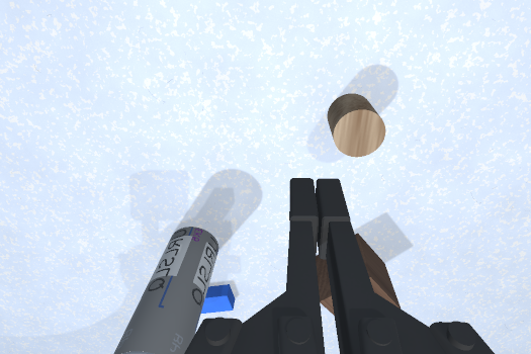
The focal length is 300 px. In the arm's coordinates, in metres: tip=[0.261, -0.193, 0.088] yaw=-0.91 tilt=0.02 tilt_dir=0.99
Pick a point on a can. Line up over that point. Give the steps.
Can: pixel (166, 315)
Spot straight below the gripper: (300, 84)
Error right in the picture ≈ -0.101 m
Error up in the picture ≈ -0.153 m
Picture right, in the arm's axes = (cos(yaw), sin(yaw)) = (cos(-0.91), sin(-0.91)) = (0.614, -0.790)
Picture up, in the arm's axes = (-sin(yaw), cos(yaw)) = (0.790, 0.614)
Move = error right * picture right + error up * picture up = -0.101 * (0.614, -0.790) + (-0.153) * (0.790, 0.614) = (-0.183, -0.014) m
Goal = tip + move = (0.261, -0.193) + (-0.183, -0.014) = (0.078, -0.207) m
Distance to move = sqrt((-0.183)^2 + (-0.014)^2) = 0.184 m
Already lined up (within 0.02 m)? 0.184 >= 0.02, so no
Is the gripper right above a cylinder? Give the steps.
Cylinder: pixel (355, 125)
Spot straight below the gripper: (300, 84)
Error right in the picture ≈ 0.040 m
Error up in the picture ≈ -0.021 m
Picture right, in the arm's axes = (cos(yaw), sin(yaw)) = (cos(-0.91), sin(-0.91)) = (0.614, -0.790)
Picture up, in the arm's axes = (-sin(yaw), cos(yaw)) = (0.790, 0.614)
Move = error right * picture right + error up * picture up = 0.040 * (0.614, -0.790) + (-0.021) * (0.790, 0.614) = (0.008, -0.044) m
Goal = tip + move = (0.261, -0.193) + (0.008, -0.044) = (0.269, -0.237) m
Distance to move = sqrt(0.008^2 + (-0.044)^2) = 0.045 m
Lined up (within 0.02 m)? 0.045 >= 0.02, so no
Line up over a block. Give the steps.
Block: pixel (218, 299)
Spot straight below the gripper: (300, 84)
Error right in the picture ≈ -0.088 m
Error up in the picture ≈ -0.251 m
Picture right, in the arm's axes = (cos(yaw), sin(yaw)) = (cos(-0.91), sin(-0.91)) = (0.614, -0.790)
Picture up, in the arm's axes = (-sin(yaw), cos(yaw)) = (0.790, 0.614)
Move = error right * picture right + error up * picture up = -0.088 * (0.614, -0.790) + (-0.251) * (0.790, 0.614) = (-0.252, -0.085) m
Goal = tip + move = (0.261, -0.193) + (-0.252, -0.085) = (0.009, -0.278) m
Distance to move = sqrt((-0.252)^2 + (-0.085)^2) = 0.266 m
Already lined up (within 0.02 m)? 0.266 >= 0.02, so no
